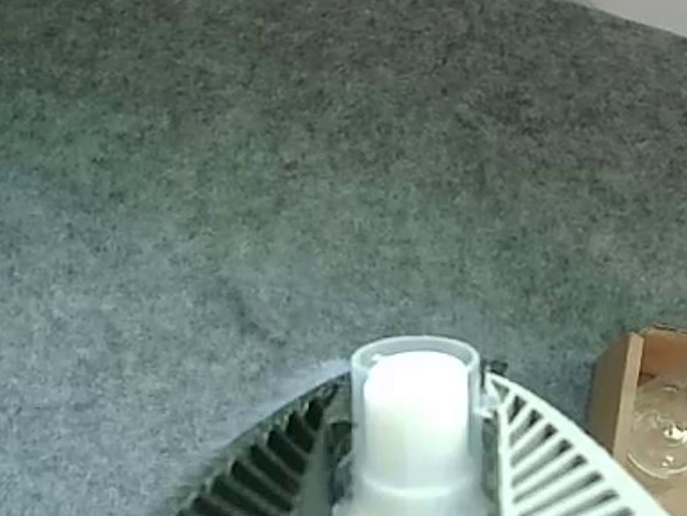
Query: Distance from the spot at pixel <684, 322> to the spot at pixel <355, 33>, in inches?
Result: I'd say 7.4 inches.
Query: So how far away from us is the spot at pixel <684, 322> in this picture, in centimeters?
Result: I'd say 32.3 centimeters.
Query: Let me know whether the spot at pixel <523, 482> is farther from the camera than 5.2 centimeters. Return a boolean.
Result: True
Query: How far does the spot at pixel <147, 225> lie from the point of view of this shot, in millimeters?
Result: I'd say 323 millimeters.
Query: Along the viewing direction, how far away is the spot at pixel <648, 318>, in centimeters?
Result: Somewhere near 32.3 centimeters.
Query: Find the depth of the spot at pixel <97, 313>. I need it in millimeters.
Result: It's about 310 millimeters away.
